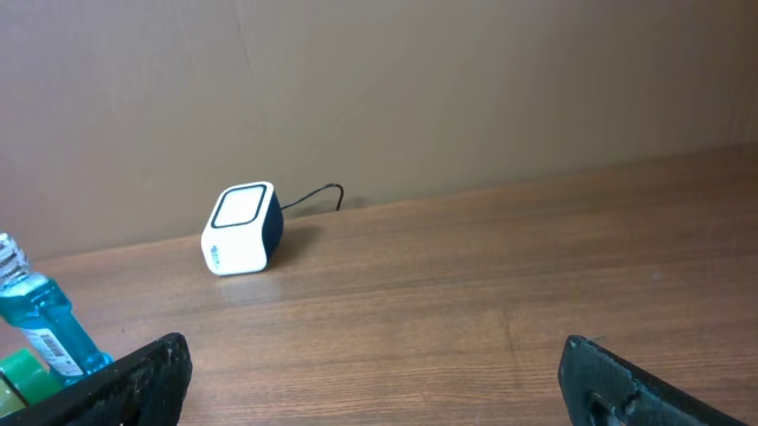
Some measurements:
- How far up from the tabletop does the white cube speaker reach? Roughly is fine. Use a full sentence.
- The white cube speaker stands 9 centimetres high.
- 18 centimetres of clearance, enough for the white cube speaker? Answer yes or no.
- yes
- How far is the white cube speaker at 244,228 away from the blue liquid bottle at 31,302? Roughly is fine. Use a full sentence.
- distance from the white cube speaker at 244,228 to the blue liquid bottle at 31,302 is roughly 23 centimetres
